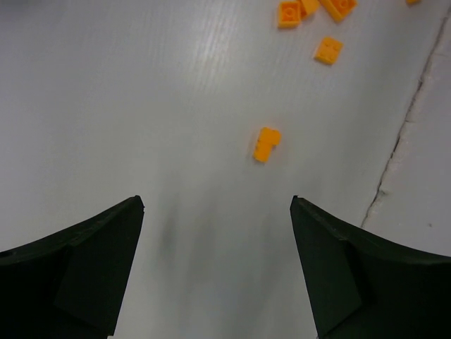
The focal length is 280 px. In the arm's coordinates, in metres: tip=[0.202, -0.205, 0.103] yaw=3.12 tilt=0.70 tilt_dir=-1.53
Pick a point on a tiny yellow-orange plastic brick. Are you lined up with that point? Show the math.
Tiny yellow-orange plastic brick: at (328, 52)
Where the gripper would land if lowered vertically: (226, 171)
Offset right in the picture: about 0.082 m
Offset up in the picture: about 0.097 m
Picture right, in the arm's axes = (cos(yaw), sin(yaw)) = (cos(3.12), sin(3.12)) = (-1.000, 0.022)
Picture up, in the arm's axes = (-sin(yaw), cos(yaw)) = (-0.022, -1.000)
Move = offset right * picture right + offset up * picture up = 0.082 * (-1.000, 0.022) + 0.097 * (-0.022, -1.000) = (-0.084, -0.095) m
Target = tip + move = (0.202, -0.205) + (-0.084, -0.095) = (0.118, -0.300) m
Distance to move = sqrt((-0.084)^2 + (-0.095)^2) = 0.127 m
Lined up (within 0.02 m)? 0.127 >= 0.02, so no
